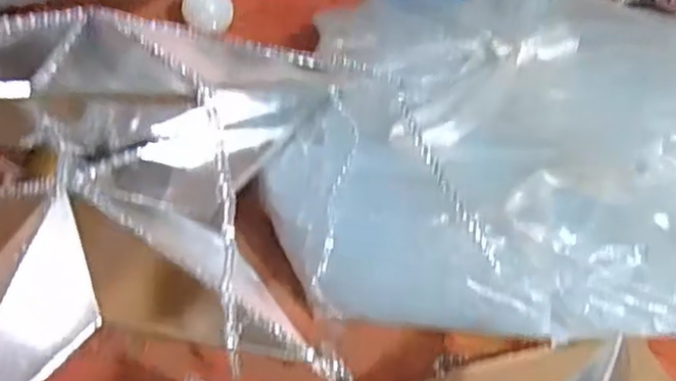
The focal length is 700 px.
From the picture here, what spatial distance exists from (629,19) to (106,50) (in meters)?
0.302

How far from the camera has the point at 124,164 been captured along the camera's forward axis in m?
0.353

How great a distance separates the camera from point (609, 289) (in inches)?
12.61

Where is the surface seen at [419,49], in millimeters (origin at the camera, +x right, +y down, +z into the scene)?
(47, -81, 398)

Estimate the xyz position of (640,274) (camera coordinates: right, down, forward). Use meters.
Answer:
(0.144, 0.040, 0.317)

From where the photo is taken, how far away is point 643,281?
1.039 ft

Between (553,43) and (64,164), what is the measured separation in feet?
0.888

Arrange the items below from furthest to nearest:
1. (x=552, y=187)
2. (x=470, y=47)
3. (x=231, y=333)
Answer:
(x=470, y=47) > (x=552, y=187) > (x=231, y=333)

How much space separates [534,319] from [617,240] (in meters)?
0.055

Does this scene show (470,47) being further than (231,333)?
Yes

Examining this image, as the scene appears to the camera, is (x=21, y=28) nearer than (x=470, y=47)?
Yes

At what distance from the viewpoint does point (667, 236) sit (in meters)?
0.318

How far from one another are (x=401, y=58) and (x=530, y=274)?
0.472ft

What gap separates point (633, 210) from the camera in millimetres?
327

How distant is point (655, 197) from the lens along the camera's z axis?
0.328 meters

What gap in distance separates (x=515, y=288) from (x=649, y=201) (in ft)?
0.262

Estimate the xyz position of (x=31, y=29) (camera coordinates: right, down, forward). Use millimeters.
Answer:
(-135, -72, 328)

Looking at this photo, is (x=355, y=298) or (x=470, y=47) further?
(x=470, y=47)

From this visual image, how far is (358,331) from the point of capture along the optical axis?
36.3 centimetres

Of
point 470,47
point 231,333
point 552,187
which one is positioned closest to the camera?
point 231,333

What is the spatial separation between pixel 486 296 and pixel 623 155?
103 millimetres

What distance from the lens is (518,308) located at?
330 millimetres

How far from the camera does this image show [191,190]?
365 mm
